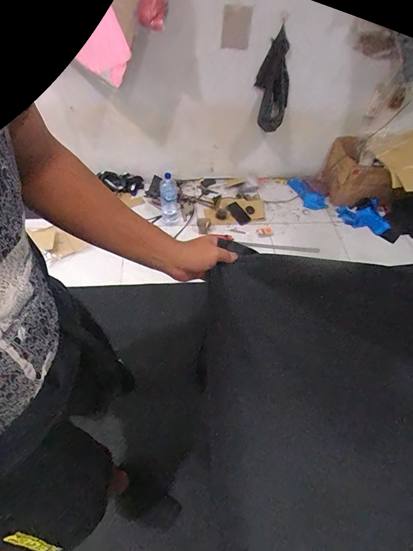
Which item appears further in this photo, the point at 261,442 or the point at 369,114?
the point at 369,114

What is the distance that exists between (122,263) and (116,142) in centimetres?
76.4

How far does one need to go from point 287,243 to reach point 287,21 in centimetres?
97.4

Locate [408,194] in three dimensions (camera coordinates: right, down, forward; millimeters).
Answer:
(1025, -408, 1585)

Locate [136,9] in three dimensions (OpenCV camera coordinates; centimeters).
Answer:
(-23.2, -88.4, 103.8)

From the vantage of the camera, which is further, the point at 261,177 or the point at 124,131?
the point at 261,177

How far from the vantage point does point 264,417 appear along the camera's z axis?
35.79 inches

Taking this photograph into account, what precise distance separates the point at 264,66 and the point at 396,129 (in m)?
0.680

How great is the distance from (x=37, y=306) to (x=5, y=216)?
0.374 ft

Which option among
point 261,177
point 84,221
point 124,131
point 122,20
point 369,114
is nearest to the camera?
point 84,221

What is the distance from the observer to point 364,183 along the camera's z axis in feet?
5.374

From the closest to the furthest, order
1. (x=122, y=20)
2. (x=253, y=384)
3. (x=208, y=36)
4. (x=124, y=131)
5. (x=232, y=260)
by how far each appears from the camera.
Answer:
(x=232, y=260)
(x=253, y=384)
(x=122, y=20)
(x=208, y=36)
(x=124, y=131)

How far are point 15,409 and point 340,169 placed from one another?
68.19 inches

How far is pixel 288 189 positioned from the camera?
6.202 ft

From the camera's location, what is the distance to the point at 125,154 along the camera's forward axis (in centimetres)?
178.0

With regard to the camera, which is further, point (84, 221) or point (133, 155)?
point (133, 155)

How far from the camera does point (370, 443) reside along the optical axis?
859mm

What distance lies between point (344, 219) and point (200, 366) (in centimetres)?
133.7

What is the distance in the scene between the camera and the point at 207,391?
1.009 meters

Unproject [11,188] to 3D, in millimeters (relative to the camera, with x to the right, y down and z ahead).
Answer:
(-151, -67, 242)

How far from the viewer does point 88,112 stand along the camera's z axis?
5.700 ft

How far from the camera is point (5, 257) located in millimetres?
261

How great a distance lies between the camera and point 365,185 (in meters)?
1.671
